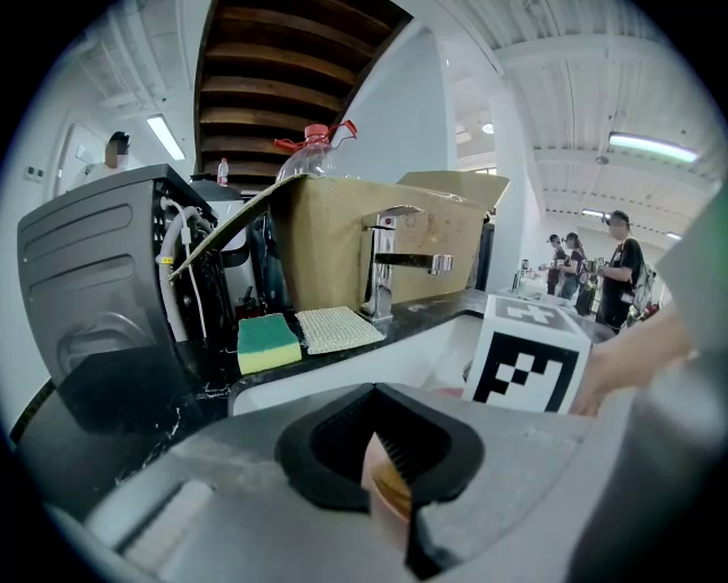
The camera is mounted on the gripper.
How far does the camera sit from pixel (295, 330), in meters? Answer in JSON.
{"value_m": 0.229}
From this vantage point, how far off is pixel (322, 410), in meters? Answer in JSON.
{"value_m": 0.067}
Could you estimate how far pixel (441, 328) is from the camera, in meters? Answer in JSON.
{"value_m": 0.318}
Please tell me the depth of pixel (322, 246) as seen from the camera. (in meters) Answer in JSON.
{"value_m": 0.265}
Depth to pixel (504, 226), please. (in meters) Answer in JSON.
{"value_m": 1.075}
From where the camera stands, is pixel (354, 195) or pixel (279, 310) closer? Answer in JSON.
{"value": "pixel (354, 195)"}
